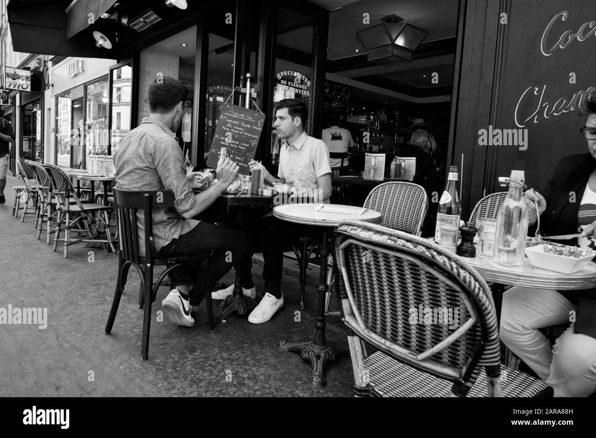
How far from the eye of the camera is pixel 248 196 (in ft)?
8.87

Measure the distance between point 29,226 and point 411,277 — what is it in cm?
701

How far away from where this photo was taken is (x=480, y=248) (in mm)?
1553

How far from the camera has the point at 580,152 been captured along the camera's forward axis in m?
2.34

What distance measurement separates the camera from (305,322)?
2949 millimetres

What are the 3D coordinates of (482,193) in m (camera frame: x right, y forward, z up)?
(1.28, 2.72, 0.18)

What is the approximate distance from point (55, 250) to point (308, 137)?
3.52 metres

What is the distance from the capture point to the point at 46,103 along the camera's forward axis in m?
13.6

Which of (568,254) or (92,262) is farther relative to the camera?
(92,262)

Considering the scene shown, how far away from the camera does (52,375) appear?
6.82 ft

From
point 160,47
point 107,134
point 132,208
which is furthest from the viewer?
point 107,134

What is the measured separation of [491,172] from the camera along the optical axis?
8.80ft

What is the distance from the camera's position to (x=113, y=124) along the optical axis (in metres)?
7.47

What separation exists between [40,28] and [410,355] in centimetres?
725

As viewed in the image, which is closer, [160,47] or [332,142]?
[160,47]

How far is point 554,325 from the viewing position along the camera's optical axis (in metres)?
1.75

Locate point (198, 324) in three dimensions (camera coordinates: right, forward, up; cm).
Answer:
(-71, 281, -76)

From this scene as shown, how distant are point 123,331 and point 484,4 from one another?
3.32 m

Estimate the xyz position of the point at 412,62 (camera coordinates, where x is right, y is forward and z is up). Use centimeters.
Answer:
(232, 792, 317)

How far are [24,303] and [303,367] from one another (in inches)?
91.0

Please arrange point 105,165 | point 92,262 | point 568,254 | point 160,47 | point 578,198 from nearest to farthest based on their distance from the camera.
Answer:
point 568,254 → point 578,198 → point 92,262 → point 105,165 → point 160,47

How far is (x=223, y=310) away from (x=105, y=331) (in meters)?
0.81

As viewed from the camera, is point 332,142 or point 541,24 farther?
point 332,142
